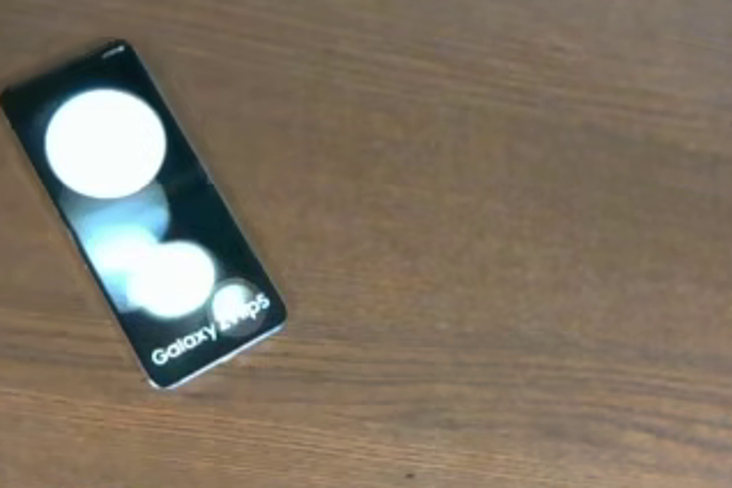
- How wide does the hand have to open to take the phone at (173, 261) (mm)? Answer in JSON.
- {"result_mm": 71}
